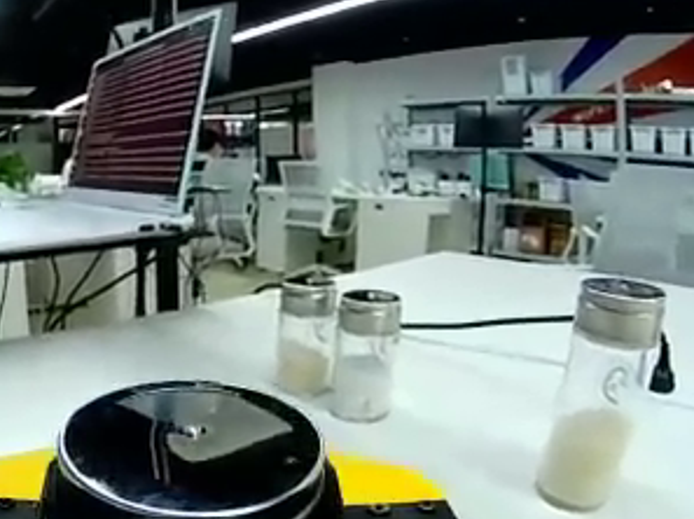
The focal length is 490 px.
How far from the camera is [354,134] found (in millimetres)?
5308

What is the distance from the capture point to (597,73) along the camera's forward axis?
14.336ft

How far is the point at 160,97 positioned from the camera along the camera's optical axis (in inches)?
21.61

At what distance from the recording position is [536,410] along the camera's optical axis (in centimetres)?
37.3

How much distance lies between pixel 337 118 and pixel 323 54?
76.4 centimetres

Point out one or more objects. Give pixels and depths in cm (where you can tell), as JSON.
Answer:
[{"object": "taller bottle", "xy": [597, 419], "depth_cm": 23.8}, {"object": "glass seasoning bottle", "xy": [192, 482]}]

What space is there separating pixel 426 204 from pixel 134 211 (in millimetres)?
3044

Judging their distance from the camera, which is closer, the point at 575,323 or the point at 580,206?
the point at 575,323

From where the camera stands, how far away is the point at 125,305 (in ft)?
5.378

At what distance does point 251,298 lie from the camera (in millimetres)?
675

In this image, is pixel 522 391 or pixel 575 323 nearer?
pixel 575 323

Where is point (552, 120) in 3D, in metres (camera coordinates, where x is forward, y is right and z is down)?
(4.682, 2.210, -1.345)

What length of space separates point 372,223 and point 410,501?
344.4 centimetres

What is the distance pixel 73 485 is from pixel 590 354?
9.62 inches

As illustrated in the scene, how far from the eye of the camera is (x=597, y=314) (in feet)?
0.769

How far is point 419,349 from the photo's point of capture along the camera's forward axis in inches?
20.21

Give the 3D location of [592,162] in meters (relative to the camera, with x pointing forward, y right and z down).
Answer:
(4.403, 2.492, -0.874)

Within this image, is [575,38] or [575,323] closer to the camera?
[575,323]
